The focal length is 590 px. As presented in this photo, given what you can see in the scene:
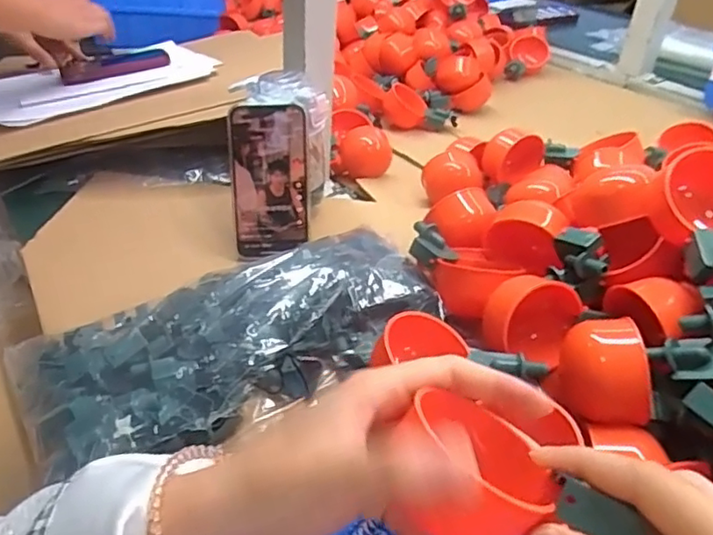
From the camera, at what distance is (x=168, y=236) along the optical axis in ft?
2.094

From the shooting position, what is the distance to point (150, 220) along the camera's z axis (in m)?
0.635

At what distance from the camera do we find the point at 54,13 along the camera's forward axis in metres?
0.751

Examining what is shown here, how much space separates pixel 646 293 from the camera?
406mm

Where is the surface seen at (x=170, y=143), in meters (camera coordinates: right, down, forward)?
(-0.238, -0.158, 0.726)

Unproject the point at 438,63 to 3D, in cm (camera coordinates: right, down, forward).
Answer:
(11.7, -30.1, 88.0)

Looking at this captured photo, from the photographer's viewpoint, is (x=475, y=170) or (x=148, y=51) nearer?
(x=475, y=170)

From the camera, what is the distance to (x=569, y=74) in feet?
3.542

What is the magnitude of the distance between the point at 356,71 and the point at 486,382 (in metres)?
0.759

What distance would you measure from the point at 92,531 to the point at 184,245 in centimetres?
42.9

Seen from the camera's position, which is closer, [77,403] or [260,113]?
[77,403]

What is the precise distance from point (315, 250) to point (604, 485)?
29.5 centimetres

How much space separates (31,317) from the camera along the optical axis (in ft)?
1.883

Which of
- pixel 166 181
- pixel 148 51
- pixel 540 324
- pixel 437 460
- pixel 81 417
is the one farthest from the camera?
pixel 148 51

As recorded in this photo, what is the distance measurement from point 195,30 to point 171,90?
0.416 meters

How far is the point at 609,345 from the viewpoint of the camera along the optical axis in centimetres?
37.0

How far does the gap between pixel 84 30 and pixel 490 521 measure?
83.7cm

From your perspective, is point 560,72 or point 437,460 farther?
point 560,72

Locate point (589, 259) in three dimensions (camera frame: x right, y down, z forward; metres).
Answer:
(0.157, -0.007, 0.428)

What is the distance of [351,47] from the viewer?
0.988 metres

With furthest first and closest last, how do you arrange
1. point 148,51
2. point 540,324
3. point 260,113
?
point 148,51 > point 260,113 > point 540,324

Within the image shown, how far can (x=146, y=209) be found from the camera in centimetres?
63.7

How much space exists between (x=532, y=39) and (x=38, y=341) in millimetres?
964
